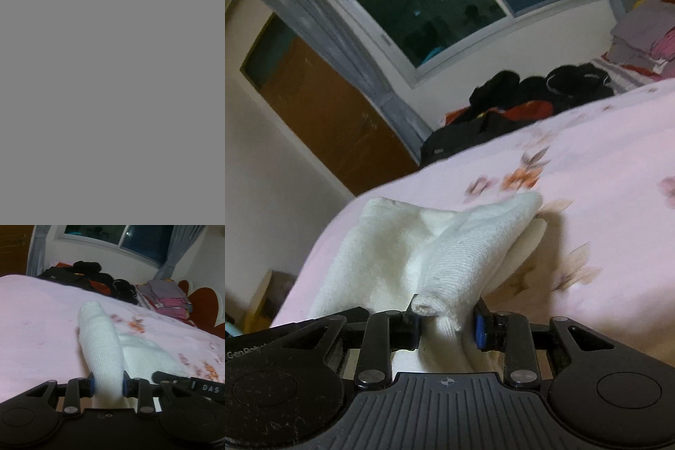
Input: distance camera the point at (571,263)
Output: About 8.5 inches from the camera.
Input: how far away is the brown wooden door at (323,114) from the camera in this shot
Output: 74.8 inches, roughly.
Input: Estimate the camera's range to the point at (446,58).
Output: The camera is 61.4 inches from the point at (446,58).
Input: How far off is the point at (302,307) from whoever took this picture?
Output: Roughly 17.7 inches.
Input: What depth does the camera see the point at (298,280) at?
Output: It's roughly 21.9 inches from the lens.
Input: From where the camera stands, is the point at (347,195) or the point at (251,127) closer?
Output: The point at (251,127) is closer to the camera.
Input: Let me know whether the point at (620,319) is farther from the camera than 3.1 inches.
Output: Yes.
